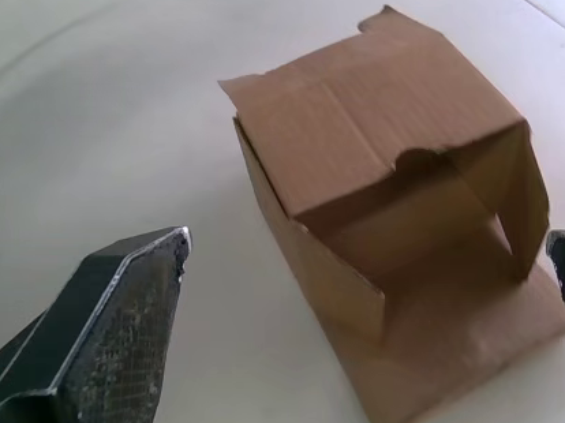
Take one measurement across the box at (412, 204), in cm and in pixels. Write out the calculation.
True size ≈ 14.6 cm
Edge pixels: (333, 45), (496, 371)
Apparent size = √((496 - 333)² + (371 - 45)²) = 364 px
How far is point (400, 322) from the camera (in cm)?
20.9
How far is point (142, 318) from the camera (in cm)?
7.8
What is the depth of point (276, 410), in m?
0.201
